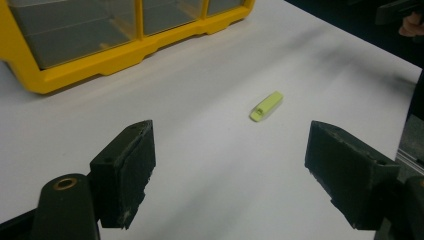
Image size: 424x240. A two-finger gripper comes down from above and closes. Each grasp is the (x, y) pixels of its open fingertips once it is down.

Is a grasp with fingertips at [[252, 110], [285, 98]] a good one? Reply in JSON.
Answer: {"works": false, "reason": "finger_hits_object"}

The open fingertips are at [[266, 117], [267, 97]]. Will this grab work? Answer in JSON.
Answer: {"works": false, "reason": "too_narrow"}

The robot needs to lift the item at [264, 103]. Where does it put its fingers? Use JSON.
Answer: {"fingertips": [[255, 99], [278, 115]]}

